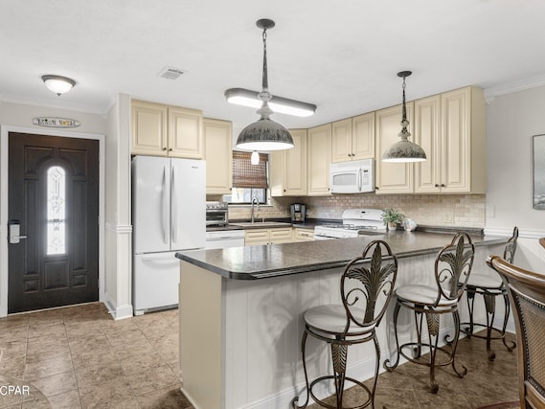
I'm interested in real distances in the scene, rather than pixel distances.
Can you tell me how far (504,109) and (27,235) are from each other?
5.21 meters

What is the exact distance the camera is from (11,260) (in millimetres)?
3786

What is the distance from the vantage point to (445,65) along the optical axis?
2929 millimetres

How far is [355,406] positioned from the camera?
81.7 inches

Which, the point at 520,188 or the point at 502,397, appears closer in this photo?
the point at 502,397

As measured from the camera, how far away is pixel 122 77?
10.5 ft

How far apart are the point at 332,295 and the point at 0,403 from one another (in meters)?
1.71

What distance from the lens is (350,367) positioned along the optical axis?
235 cm

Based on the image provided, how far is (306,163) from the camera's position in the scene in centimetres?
539

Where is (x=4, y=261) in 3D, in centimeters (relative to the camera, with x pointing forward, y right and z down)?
(374, -292, 63)

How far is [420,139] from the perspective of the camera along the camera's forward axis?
3819 mm

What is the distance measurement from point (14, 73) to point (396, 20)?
323cm

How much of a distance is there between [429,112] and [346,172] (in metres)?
1.29

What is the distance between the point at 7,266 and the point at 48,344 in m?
1.35

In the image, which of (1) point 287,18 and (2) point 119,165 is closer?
(1) point 287,18

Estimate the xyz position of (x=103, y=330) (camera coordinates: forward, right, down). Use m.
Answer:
(3.31, -1.62, 1.22)

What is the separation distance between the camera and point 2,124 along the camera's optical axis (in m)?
3.73

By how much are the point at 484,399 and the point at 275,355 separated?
1346mm

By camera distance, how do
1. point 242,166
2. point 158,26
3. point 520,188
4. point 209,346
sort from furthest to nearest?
point 242,166 → point 520,188 → point 158,26 → point 209,346

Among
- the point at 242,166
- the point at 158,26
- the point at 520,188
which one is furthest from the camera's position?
the point at 242,166

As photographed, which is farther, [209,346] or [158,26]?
[158,26]

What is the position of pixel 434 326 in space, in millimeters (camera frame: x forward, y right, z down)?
(2280, 1054, 793)

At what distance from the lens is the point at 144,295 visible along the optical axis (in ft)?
12.5
